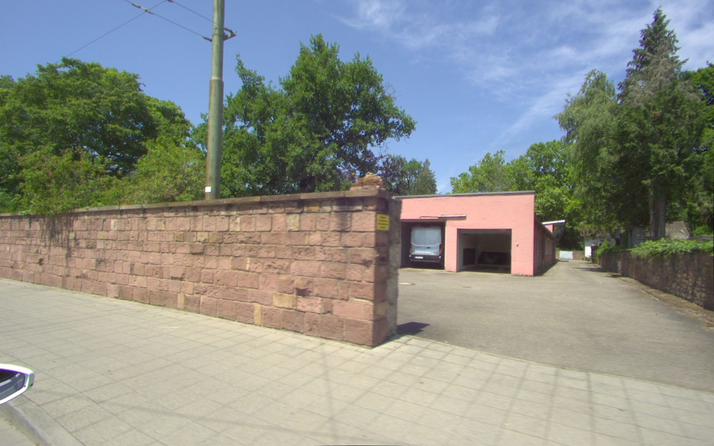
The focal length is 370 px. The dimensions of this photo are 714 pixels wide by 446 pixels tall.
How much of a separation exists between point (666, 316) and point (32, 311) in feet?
40.4

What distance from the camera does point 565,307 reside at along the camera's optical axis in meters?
8.74

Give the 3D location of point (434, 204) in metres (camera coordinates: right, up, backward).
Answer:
(4.28, 1.33, -20.41)

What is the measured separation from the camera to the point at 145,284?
7389 millimetres

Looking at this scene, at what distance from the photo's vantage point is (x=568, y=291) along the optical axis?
12752 mm

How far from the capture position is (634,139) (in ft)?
55.0

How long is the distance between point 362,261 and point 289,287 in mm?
1290

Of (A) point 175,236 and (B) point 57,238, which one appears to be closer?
(A) point 175,236

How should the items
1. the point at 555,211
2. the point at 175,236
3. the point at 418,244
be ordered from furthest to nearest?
1. the point at 555,211
2. the point at 418,244
3. the point at 175,236

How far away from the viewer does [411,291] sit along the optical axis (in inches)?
440

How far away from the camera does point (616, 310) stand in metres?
8.50

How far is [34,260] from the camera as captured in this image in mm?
10396

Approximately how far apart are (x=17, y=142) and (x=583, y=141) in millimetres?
34023

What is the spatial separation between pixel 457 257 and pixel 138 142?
1980cm

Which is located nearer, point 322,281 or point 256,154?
point 322,281

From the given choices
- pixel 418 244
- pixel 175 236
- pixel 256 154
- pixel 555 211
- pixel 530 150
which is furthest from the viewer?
pixel 530 150

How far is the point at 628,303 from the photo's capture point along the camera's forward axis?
10002 millimetres

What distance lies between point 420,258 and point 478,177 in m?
60.1

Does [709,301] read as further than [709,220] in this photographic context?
No

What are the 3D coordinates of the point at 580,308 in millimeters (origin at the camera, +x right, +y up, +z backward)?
(5217, -1778, -8550)

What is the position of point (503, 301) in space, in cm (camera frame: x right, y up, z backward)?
(375, -179, -938)

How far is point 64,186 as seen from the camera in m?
9.81

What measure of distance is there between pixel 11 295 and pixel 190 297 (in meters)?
4.90
